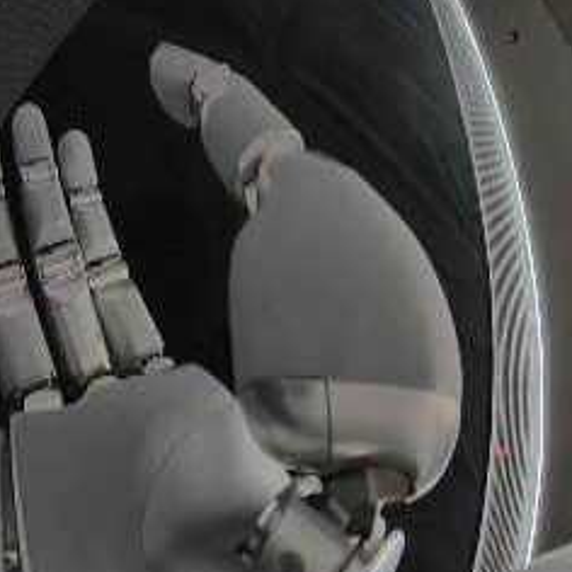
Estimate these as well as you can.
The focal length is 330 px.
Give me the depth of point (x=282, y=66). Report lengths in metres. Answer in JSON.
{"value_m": 1.0}
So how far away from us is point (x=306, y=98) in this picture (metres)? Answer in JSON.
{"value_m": 1.1}
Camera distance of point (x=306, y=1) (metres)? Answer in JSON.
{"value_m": 1.2}
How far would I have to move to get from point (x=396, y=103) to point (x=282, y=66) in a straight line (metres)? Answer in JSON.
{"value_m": 0.7}
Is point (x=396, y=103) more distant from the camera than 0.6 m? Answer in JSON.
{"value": true}
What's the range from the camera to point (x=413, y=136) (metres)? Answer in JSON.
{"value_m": 1.4}
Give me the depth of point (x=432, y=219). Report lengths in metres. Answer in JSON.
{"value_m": 1.4}
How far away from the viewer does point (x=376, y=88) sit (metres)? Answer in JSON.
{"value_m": 1.3}
